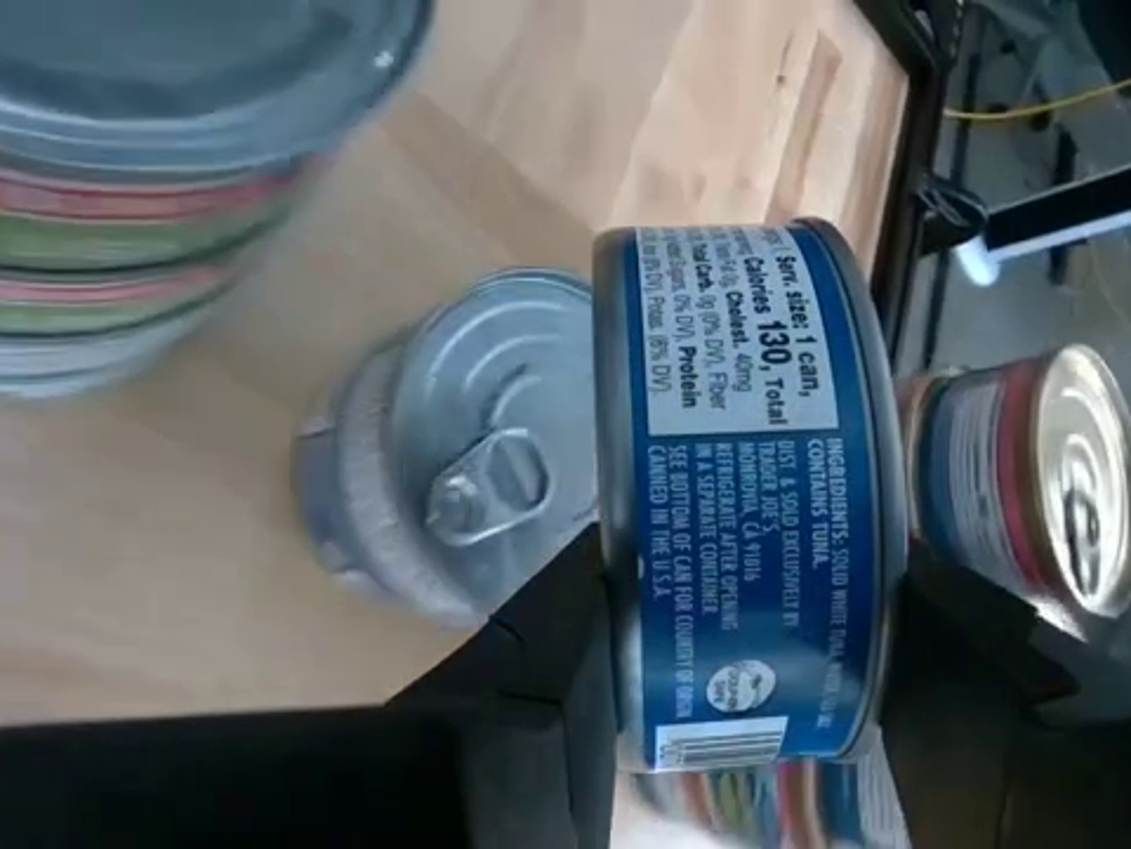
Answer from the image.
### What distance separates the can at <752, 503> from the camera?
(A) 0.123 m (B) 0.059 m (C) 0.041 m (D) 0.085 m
(D) 0.085 m

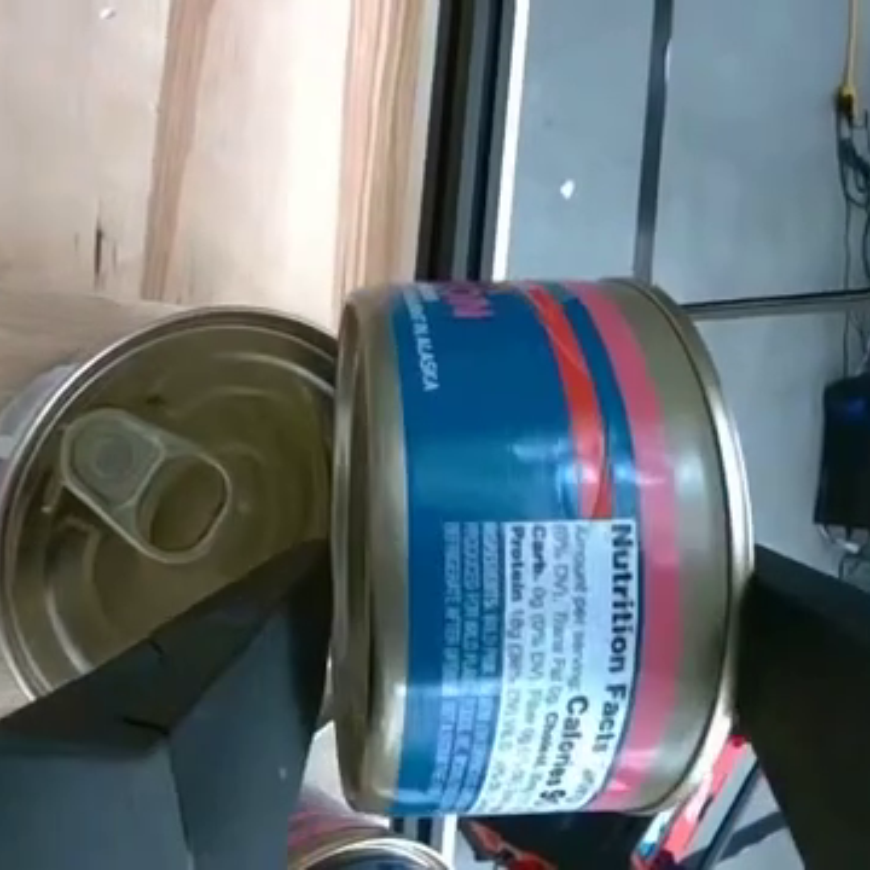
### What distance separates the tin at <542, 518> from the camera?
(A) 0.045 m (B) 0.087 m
(B) 0.087 m

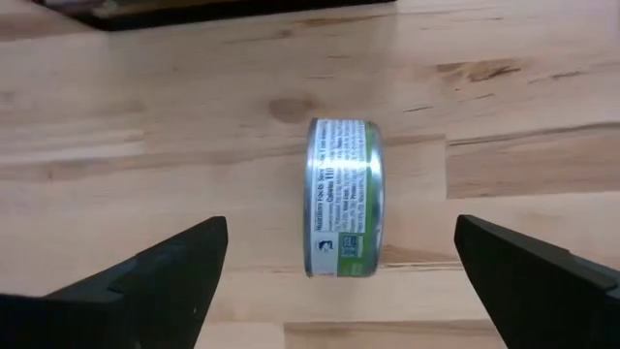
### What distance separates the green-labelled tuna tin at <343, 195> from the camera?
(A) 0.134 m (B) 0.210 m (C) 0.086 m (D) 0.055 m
(A) 0.134 m

